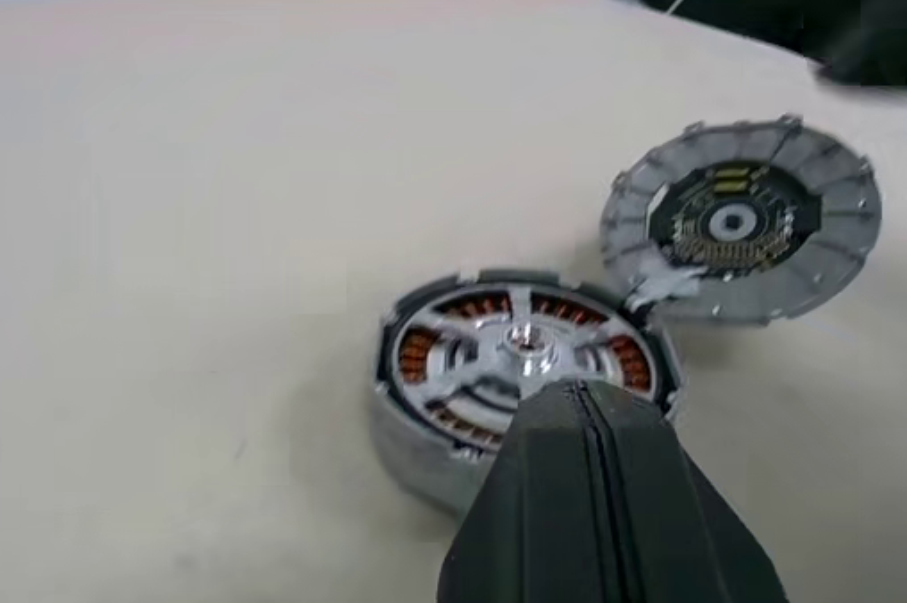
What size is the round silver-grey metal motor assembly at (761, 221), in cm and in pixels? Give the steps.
Actual size ≈ 9.2 cm
Opposite edges: (602, 234), (880, 212)
Apparent size = √((880 − 602)² + (234 − 212)²) = 279 px
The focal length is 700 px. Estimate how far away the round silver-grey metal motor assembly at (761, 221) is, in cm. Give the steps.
Distance from the camera = focal length × actual size / apparent size = 700 × 9.2 / 279 = 23.1 cm
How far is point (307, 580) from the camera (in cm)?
17.0
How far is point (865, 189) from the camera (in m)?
0.221
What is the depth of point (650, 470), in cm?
7.0
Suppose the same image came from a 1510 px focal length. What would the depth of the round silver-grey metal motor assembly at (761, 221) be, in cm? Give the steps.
Distance from the camera = focal length × actual size / apparent size = 1510 × 9.2 / 279 = 49.8 cm
